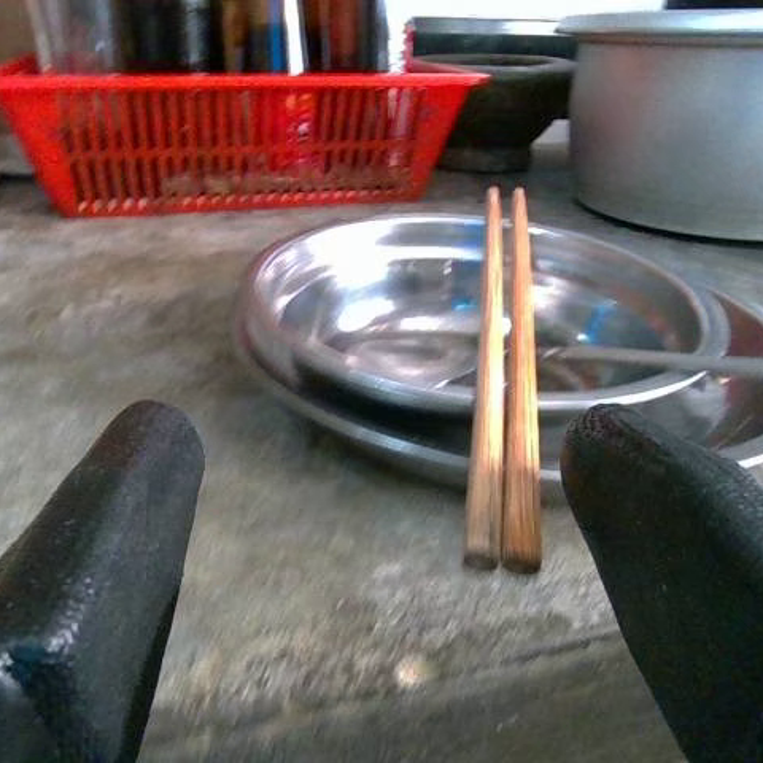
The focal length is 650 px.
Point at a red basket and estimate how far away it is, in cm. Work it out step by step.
Location: (118, 143)
Edges: (17, 135), (440, 150)
Span in pixels = sqrt((440 - 17)**2 + (150 - 135)**2) = 423 px
Actual span ~ 26.5 cm
Distance = focal length * actual span / span in pixels = 650 * 26.5 / 423 = 40.7 cm
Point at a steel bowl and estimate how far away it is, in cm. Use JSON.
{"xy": [367, 302], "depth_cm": 25.3}
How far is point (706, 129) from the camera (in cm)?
36.4
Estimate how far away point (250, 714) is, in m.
0.130
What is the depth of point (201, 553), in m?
0.163
